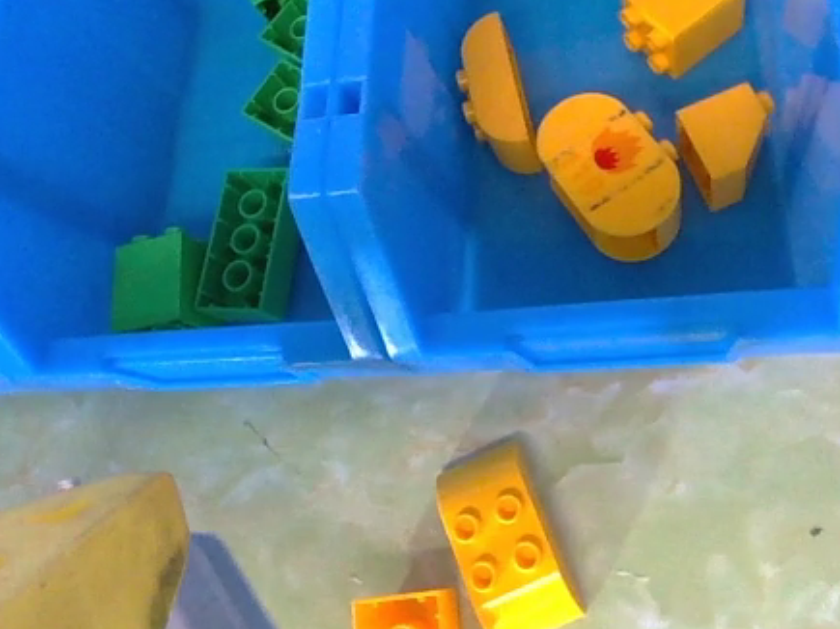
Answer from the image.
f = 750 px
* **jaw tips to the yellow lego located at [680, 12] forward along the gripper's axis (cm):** 23
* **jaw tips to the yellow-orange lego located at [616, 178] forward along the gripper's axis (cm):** 19
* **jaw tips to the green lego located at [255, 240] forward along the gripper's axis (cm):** 22
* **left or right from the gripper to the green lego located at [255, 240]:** left
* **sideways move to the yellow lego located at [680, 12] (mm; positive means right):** 68
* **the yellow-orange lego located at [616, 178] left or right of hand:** right
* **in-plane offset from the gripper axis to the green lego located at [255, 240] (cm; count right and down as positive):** [-11, 8]
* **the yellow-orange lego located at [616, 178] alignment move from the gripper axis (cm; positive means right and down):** [4, 3]
